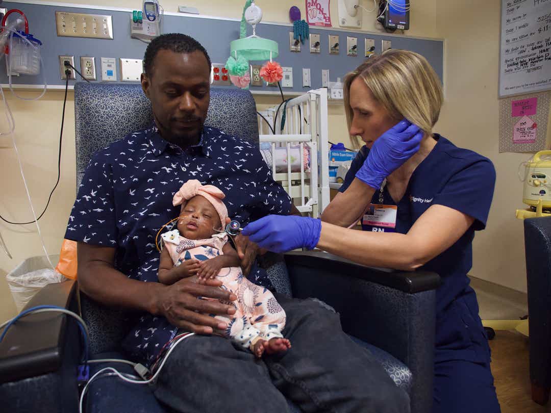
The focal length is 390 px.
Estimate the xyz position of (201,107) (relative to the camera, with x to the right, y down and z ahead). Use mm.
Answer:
(-224, -300, 1169)

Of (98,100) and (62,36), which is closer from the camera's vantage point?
(98,100)

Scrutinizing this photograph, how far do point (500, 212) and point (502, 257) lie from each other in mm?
288

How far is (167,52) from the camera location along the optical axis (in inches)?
43.8

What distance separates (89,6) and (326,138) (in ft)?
4.73

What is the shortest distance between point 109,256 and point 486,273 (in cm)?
246

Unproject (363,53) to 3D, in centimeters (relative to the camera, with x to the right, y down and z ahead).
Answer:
(61, -106, 269)

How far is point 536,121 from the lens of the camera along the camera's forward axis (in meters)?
2.20

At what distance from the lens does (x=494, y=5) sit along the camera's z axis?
2441mm

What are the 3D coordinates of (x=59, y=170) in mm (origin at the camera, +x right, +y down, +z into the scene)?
(-1188, -201, 2129)

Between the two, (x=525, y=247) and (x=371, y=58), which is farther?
(x=525, y=247)

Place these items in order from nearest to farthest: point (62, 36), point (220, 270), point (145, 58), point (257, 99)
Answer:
point (220, 270)
point (145, 58)
point (62, 36)
point (257, 99)

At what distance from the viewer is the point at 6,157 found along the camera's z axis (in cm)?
203

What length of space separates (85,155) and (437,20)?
9.13 ft

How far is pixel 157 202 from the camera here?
1.11 m

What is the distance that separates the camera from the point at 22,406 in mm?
621

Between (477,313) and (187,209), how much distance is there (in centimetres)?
85

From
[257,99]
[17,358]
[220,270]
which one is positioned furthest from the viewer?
[257,99]

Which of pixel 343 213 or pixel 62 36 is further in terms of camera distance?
pixel 62 36

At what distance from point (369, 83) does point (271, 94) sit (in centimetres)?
147

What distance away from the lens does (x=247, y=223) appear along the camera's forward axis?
1.26 meters

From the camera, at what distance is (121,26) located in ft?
6.97

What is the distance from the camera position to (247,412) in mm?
711
